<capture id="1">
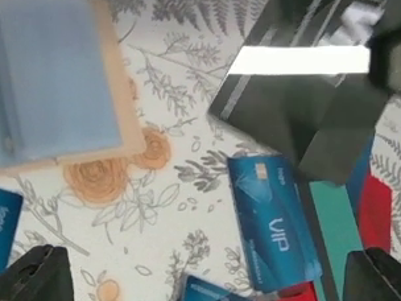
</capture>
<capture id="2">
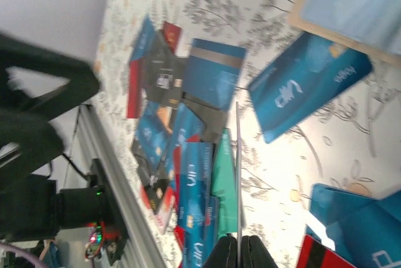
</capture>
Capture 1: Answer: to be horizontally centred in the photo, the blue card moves left.
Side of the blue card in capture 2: right.
